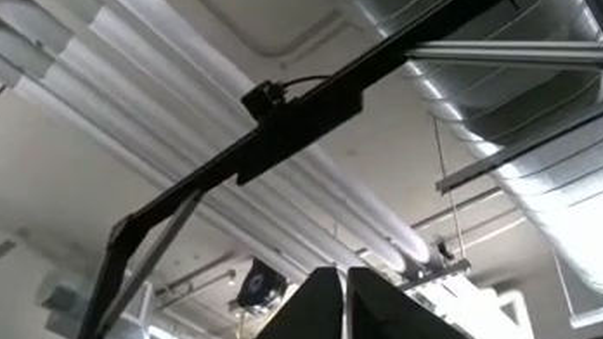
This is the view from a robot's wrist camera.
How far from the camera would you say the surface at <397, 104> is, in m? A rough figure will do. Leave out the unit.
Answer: 2.0
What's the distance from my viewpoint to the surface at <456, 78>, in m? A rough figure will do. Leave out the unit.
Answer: 1.5
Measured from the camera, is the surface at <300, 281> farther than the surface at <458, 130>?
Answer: Yes.
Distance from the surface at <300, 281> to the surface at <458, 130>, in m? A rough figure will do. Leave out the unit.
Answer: 0.9
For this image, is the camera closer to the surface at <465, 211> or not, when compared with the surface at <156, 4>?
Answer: No.
